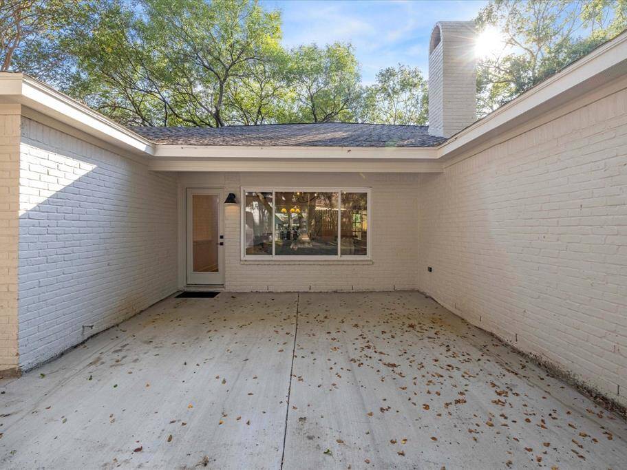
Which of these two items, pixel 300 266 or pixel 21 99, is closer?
pixel 21 99

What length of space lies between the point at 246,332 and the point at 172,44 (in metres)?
15.8

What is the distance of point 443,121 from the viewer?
21.3 ft

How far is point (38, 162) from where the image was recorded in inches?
122

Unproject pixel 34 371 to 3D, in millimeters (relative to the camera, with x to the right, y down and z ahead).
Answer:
(-2912, 1419, 3000)

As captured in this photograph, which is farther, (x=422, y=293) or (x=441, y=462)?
(x=422, y=293)

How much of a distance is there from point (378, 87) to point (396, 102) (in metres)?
1.44

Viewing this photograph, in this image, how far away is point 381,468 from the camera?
1.88 metres

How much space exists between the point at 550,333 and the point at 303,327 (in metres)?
2.97

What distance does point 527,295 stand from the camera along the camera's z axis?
11.6 ft

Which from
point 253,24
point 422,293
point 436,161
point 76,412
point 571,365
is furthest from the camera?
point 253,24

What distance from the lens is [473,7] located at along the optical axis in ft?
44.8

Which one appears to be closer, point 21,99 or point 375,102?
point 21,99

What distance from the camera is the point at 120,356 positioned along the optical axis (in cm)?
339

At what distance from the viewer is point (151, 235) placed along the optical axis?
5511 millimetres

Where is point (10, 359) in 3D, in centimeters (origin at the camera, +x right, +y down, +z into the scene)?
(-305, 125, 290)

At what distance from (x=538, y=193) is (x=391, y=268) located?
142 inches

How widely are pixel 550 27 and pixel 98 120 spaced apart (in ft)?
58.6

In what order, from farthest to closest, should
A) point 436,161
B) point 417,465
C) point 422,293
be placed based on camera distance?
point 422,293
point 436,161
point 417,465

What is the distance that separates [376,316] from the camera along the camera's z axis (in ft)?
16.3

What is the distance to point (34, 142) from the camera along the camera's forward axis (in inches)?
120

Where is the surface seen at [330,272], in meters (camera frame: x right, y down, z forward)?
(0.36, 0.83, 6.59)

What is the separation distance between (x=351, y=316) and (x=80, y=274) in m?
3.95
